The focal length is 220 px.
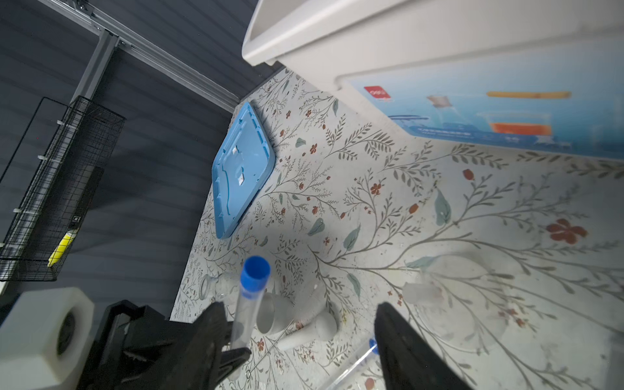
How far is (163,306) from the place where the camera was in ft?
2.293

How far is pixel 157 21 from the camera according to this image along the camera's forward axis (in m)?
0.573

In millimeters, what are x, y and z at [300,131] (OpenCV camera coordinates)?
(0, -100, 404)

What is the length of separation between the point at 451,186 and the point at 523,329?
0.100 meters

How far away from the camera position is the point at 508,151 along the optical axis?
0.166 metres

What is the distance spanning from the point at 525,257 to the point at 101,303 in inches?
34.70

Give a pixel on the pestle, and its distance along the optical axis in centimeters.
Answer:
(314, 330), 22.9 centimeters

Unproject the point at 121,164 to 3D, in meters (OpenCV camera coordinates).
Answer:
(-0.522, -0.068, 0.639)

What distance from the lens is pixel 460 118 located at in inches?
5.54

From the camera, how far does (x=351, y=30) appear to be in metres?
0.100

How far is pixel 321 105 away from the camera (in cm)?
37.6

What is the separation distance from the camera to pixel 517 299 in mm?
141

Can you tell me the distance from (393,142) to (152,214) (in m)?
0.726

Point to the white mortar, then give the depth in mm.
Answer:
(270, 317), 267 mm

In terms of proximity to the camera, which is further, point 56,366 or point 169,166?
point 169,166

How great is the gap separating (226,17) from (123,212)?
574mm

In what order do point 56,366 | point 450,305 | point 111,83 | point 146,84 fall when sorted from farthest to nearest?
point 146,84, point 111,83, point 450,305, point 56,366

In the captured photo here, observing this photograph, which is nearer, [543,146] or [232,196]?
[543,146]

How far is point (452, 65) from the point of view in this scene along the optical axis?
3.85 inches
